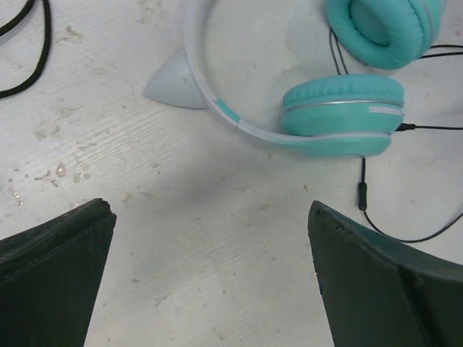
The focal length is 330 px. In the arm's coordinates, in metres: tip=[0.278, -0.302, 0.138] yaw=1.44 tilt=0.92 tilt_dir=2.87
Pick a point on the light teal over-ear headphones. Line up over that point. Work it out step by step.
Light teal over-ear headphones: pixel (342, 117)
Going straight down, the gripper lands at: (186, 191)
Gap right in the picture ≈ 0.096 m
Gap up in the picture ≈ 0.052 m
Picture right, in the arm's axes = (cos(yaw), sin(yaw)) = (cos(1.44), sin(1.44)) = (0.130, 0.991)
Picture up, in the arm's axes = (-sin(yaw), cos(yaw)) = (-0.991, 0.130)
Move = gap right · picture right + gap up · picture up = 0.096 · (0.130, 0.991) + 0.052 · (-0.991, 0.130) = (-0.039, 0.102) m
New position = tip + move = (0.278, -0.302) + (-0.039, 0.102) = (0.239, -0.200) m
Length of the move = √((-0.039)² + 0.102²) = 0.109 m
Lined up before moving (within 0.02 m)? 0.109 ≥ 0.02, so no
